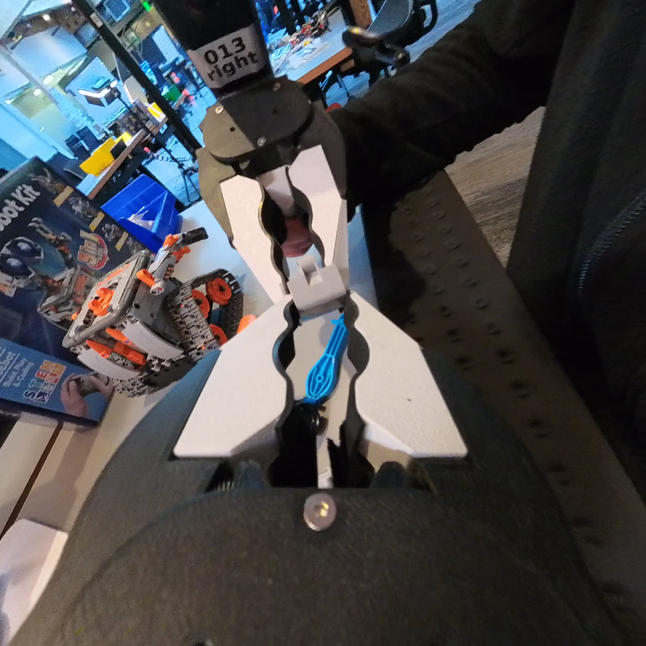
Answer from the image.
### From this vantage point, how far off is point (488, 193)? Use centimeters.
Somewhere near 126 centimeters.

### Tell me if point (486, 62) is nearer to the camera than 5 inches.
no

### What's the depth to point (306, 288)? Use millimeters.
121 millimeters.

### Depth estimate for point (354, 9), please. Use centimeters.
The camera is 258 centimeters from point (354, 9).

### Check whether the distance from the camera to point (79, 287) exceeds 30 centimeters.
yes

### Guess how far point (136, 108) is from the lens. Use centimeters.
It's 249 centimeters away.

